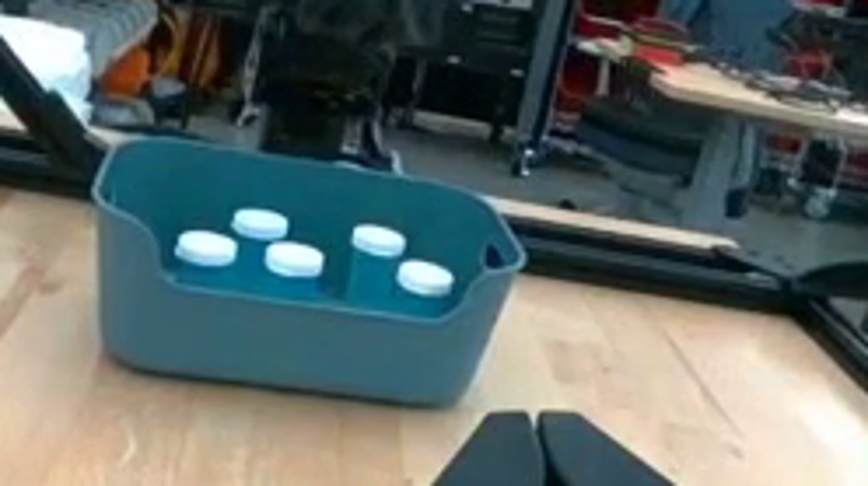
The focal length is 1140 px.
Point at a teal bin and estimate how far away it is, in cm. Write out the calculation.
Pixel: (190, 330)
Edge pixels: (101, 246), (503, 303)
Apparent size = √((503 − 101)² + (303 − 246)²) = 406 px
Physical size ≈ 18.3 cm
Distance = focal length × physical size / apparent size = 1140 × 18.3 / 406 = 51.4 cm
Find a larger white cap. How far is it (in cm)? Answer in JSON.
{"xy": [260, 225], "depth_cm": 56.1}
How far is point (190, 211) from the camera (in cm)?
60.0
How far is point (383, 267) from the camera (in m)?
0.566
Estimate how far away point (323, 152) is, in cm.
73.7
